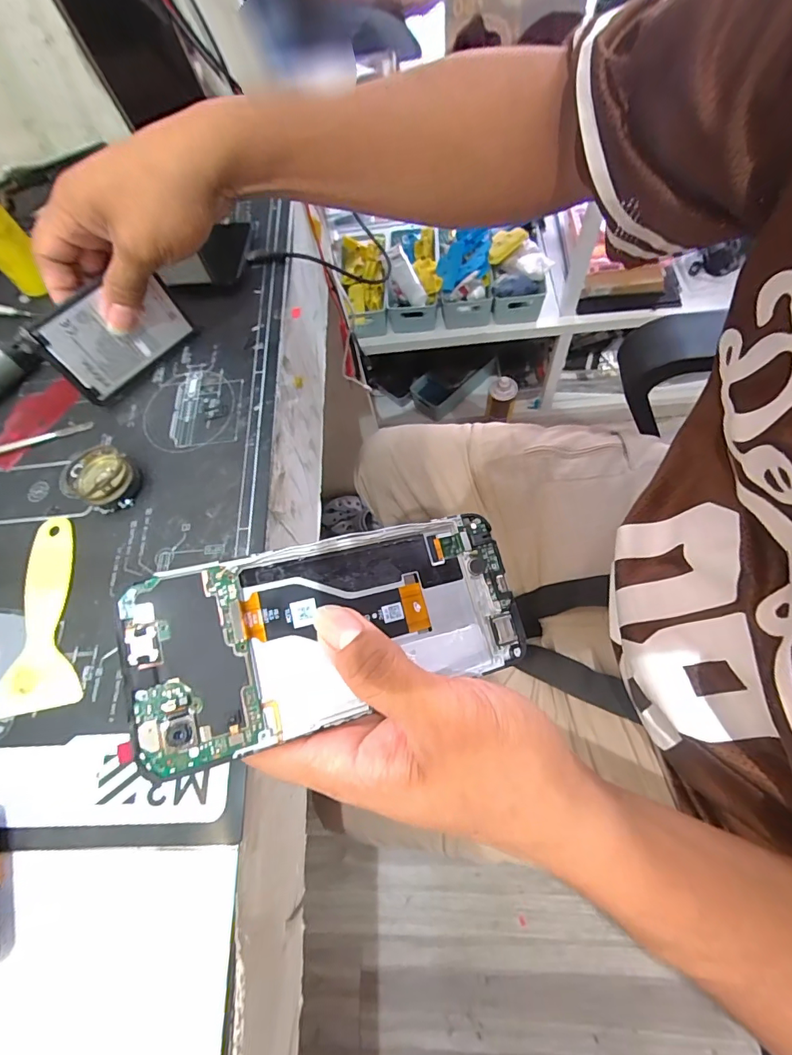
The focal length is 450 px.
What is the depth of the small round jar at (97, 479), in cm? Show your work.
Opposite edges: (71, 463), (134, 501)
Actual size across the line of sight ≈ 5.0 cm
Size in pixels = √((134 - 71)² + (501 - 463)²) = 74 px
Distance = focal length · actual size / size in pixels = 450 · 5.0 / 74 = 30.4 cm
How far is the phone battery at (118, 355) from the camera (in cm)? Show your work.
Opposite edges: (59, 372), (166, 289)
Actual size across the line of sight ≈ 9.6 cm
Size in pixels = √((166 - 59)² + (372 - 289)²) = 135 px
Distance = focal length · actual size / size in pixels = 450 · 9.6 / 135 = 32.0 cm
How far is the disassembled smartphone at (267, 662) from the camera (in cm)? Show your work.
Opposite edges: (125, 688), (506, 574)
Actual size across the line of sight ≈ 16.6 cm
Size in pixels = √((506 - 125)² + (688 - 574)²) = 398 px
Distance = focal length · actual size / size in pixels = 450 · 16.6 / 398 = 18.8 cm
